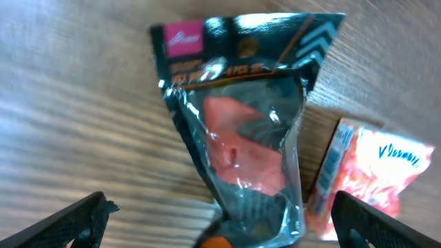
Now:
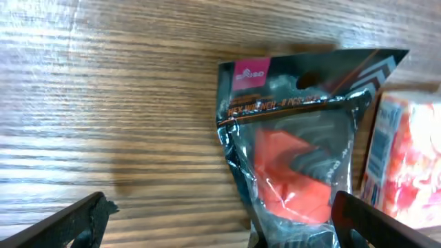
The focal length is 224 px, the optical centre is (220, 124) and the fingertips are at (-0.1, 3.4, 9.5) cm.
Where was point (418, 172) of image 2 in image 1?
[356, 187]
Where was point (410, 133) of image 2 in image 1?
[356, 153]
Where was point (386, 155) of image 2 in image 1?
[334, 169]
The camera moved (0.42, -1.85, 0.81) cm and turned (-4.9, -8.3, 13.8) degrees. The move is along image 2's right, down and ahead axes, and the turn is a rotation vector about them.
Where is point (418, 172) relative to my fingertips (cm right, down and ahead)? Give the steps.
In image 1: (356, 187)
Lens distortion: small
Without the rotation = (356, 187) rotated by (4.9, 8.3, -13.8) degrees = (413, 131)
Parallax in y = 131 - 172 = -41 px
Pixels from centre = 131 - 124 = 7 px
Depth = (focal length * move down - pixels from centre * move ahead) / parallax = (224 * (-1.85) - 7 * 0.81) / (-41) = (-414.4 - 5.67) / (-41) = -420.07 / (-41) = 10.2 cm
Right of the camera = (x - centre x) * depth / focal length = (418 - 220) * 10.2 / 224 = 9.0 cm
Down from the camera = (y - centre y) * depth / focal length = (172 - 124) * 10.2 / 224 = 2.2 cm
Offset = (right, down, depth) - fingertips = (9.0, 2.2, 10.2) - (-0.1, 3.4, 9.5) = (9.1, -1.2, 0.7) cm
Would closing now pinch that exact spot? no
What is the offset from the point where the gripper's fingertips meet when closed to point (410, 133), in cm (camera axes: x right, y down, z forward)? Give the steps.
In image 1: (356, 153)
Lens distortion: small
Without the rotation = (356, 153) rotated by (4.9, 8.3, -13.8) degrees = (406, 95)
Parallax in y = 95 - 133 = -38 px
Pixels from centre = 95 - 124 = -29 px
Depth = (focal length * move down - pixels from centre * move ahead) / parallax = (224 * (-1.85) - (-29) * 0.81) / (-38) = (-414.4 - (-23.49)) / (-38) = -390.91 / (-38) = 10.3 cm
Right of the camera = (x - centre x) * depth / focal length = (410 - 220) * 10.3 / 224 = 8.7 cm
Down from the camera = (y - centre y) * depth / focal length = (133 - 124) * 10.3 / 224 = 0.4 cm
Offset = (right, down, depth) - fingertips = (8.7, 0.4, 10.3) - (-0.1, 3.4, 9.5) = (8.8, -3.0, 0.8) cm
Would closing now pinch that exact spot? no
